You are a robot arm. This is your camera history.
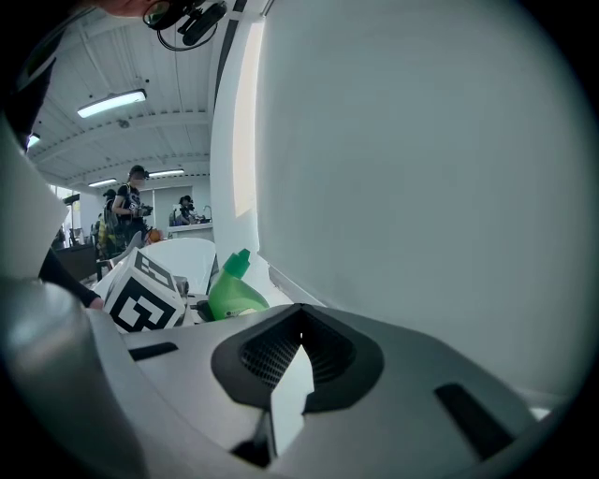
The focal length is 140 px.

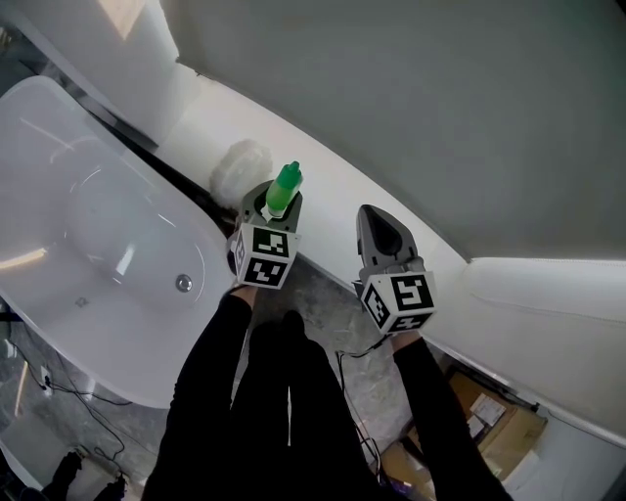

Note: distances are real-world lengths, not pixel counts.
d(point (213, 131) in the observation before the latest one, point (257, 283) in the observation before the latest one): 0.768 metres
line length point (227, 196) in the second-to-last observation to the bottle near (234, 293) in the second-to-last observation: 0.456 metres
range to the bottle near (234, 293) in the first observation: 0.164 metres
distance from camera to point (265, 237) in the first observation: 0.510 metres
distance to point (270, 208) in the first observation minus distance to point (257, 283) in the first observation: -0.148 metres
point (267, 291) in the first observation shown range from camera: 0.623 metres
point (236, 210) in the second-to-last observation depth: 0.522 metres
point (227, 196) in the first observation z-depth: 0.503 metres
